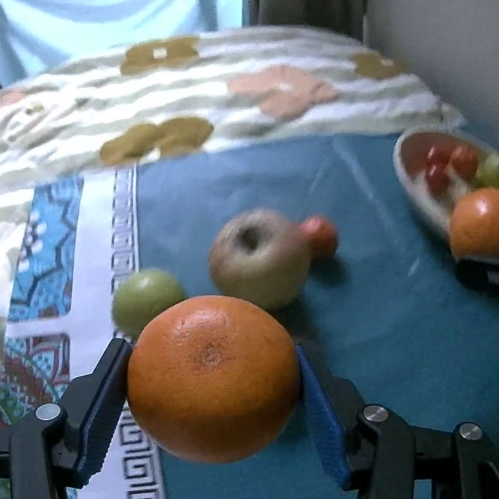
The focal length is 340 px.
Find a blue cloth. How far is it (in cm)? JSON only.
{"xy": [41, 3], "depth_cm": 100.7}
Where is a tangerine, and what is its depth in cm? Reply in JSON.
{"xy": [213, 366], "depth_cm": 9.1}
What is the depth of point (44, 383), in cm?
23.4
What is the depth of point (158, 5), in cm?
117.4
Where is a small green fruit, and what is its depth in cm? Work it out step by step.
Pixel: (146, 293)
Edge pixels: (114, 321), (172, 275)
Apparent span = sqrt((172 - 114)^2 + (321 - 275)^2) = 74 px
Physical span: about 5.1 cm
Depth = focal length * physical span / apparent span = 340 * 5.1 / 74 = 23.4 cm
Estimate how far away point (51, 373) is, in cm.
23.9
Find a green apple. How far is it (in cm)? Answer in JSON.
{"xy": [497, 171], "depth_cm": 27.9}
